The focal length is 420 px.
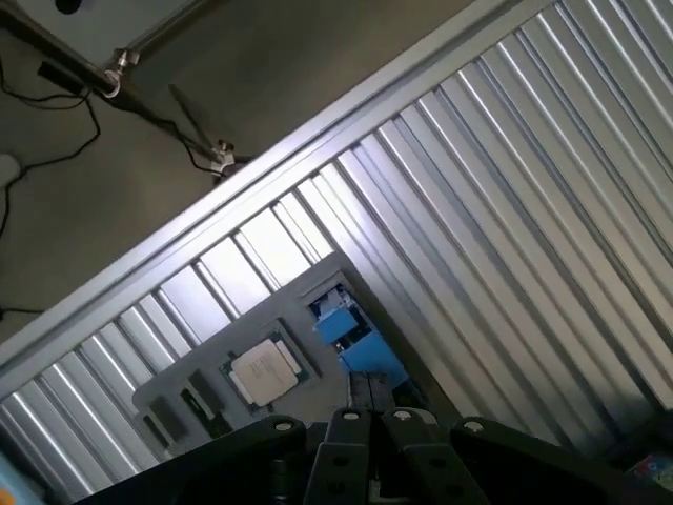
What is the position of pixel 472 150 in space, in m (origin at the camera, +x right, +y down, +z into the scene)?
(0.110, -0.086, 0.332)

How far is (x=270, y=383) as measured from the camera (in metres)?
0.313

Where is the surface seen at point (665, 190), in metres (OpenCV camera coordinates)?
(0.269, -0.054, 0.334)

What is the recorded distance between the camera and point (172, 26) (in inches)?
41.79

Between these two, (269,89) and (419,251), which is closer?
(419,251)

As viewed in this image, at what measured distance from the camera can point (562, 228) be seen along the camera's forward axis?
0.334 meters

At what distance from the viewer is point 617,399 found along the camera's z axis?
33.7cm

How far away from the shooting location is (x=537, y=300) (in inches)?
13.17

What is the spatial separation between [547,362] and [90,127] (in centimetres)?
125.9

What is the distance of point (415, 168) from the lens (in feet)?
1.089

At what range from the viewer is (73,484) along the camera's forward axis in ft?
1.091

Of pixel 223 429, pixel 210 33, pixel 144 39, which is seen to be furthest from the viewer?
pixel 210 33

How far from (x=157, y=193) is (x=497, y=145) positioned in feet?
3.385

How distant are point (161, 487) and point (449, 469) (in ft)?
0.181

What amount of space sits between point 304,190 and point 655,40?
0.312 meters

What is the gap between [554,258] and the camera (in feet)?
1.096

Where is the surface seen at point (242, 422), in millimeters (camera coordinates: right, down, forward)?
(-74, 130, 325)

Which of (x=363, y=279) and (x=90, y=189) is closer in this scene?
(x=363, y=279)

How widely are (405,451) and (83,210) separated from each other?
128.9 centimetres

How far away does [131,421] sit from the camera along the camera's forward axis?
33.2cm

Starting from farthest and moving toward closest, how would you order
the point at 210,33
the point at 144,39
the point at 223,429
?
1. the point at 210,33
2. the point at 144,39
3. the point at 223,429

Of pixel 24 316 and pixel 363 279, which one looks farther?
pixel 24 316

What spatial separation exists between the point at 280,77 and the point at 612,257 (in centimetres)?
101.1
